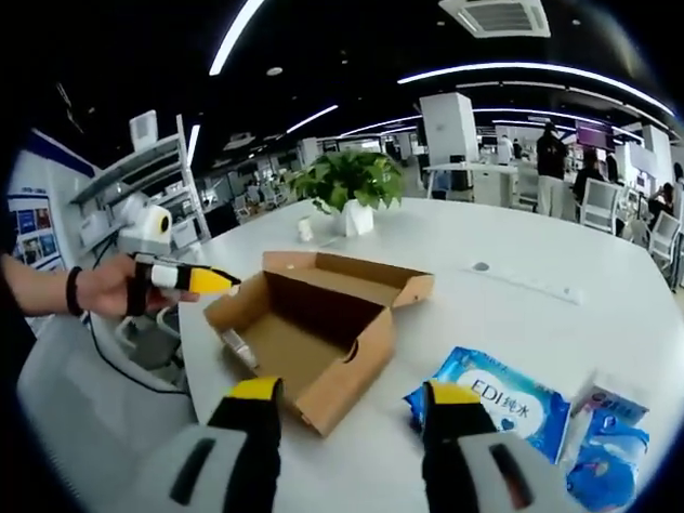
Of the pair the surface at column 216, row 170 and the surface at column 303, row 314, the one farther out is the surface at column 216, row 170.
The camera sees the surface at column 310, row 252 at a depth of 0.5 metres.
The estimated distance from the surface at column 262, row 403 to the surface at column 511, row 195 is 3.4 metres.
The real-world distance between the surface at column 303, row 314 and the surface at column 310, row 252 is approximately 0.2 metres.
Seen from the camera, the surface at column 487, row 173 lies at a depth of 2.4 metres.
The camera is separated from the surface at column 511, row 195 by 2.4 metres.
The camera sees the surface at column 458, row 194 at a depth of 3.7 metres.
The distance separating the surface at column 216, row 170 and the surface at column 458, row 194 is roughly 5.9 metres.
